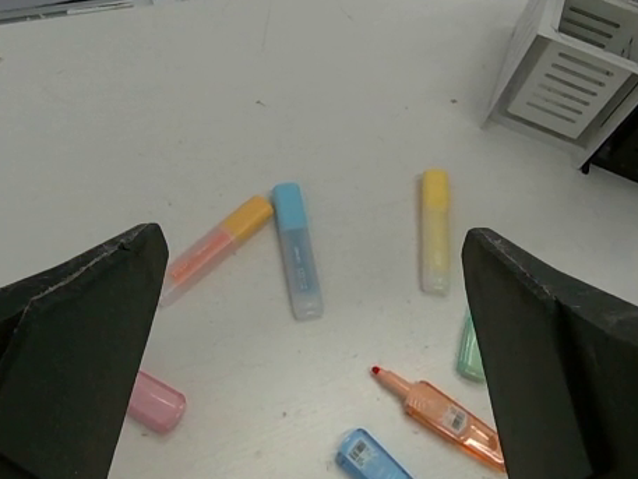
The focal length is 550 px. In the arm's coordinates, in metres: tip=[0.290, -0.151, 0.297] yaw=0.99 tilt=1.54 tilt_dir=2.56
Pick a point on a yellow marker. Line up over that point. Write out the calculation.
Yellow marker: pixel (436, 192)
Going straight down, the gripper lands at: (257, 452)
Offset right in the picture ~ 0.139 m
Offset up in the picture ~ 0.215 m
Picture right, in the arm's axes = (cos(yaw), sin(yaw)) = (cos(0.99), sin(0.99)) = (0.549, 0.836)
Picture up, in the arm's axes = (-sin(yaw), cos(yaw)) = (-0.836, 0.549)
Move = offset right * picture right + offset up * picture up = 0.139 * (0.549, 0.836) + 0.215 * (-0.836, 0.549) = (-0.103, 0.234) m
New position = tip + move = (0.290, -0.151) + (-0.103, 0.234) = (0.187, 0.083) m
Length of the move = sqrt((-0.103)**2 + 0.234**2) = 0.256 m
Lined up before the move (within 0.02 m)? 0.256 >= 0.02, so no
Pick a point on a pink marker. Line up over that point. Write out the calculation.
Pink marker: pixel (157, 405)
Going straight down, the gripper lands at: (257, 452)
Offset right in the picture ~ -0.070 m
Offset up in the picture ~ 0.023 m
Picture right, in the arm's axes = (cos(yaw), sin(yaw)) = (cos(0.99), sin(0.99)) = (0.549, 0.836)
Picture up, in the arm's axes = (-sin(yaw), cos(yaw)) = (-0.836, 0.549)
Move = offset right * picture right + offset up * picture up = -0.070 * (0.549, 0.836) + 0.023 * (-0.836, 0.549) = (-0.058, -0.046) m
New position = tip + move = (0.290, -0.151) + (-0.058, -0.046) = (0.232, -0.197) m
Length of the move = sqrt((-0.058)**2 + (-0.046)**2) = 0.074 m
Lined up before the move (within 0.02 m)? 0.074 >= 0.02, so no
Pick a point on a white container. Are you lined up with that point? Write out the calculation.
White container: pixel (582, 53)
Going straight down, the gripper lands at: (257, 452)
Offset right in the picture ~ 0.241 m
Offset up in the picture ~ 0.290 m
Picture right, in the arm's axes = (cos(yaw), sin(yaw)) = (cos(0.99), sin(0.99)) = (0.549, 0.836)
Picture up, in the arm's axes = (-sin(yaw), cos(yaw)) = (-0.836, 0.549)
Move = offset right * picture right + offset up * picture up = 0.241 * (0.549, 0.836) + 0.290 * (-0.836, 0.549) = (-0.110, 0.361) m
New position = tip + move = (0.290, -0.151) + (-0.110, 0.361) = (0.180, 0.210) m
Length of the move = sqrt((-0.110)**2 + 0.361**2) = 0.377 m
Lined up (within 0.02 m)? 0.377 >= 0.02, so no
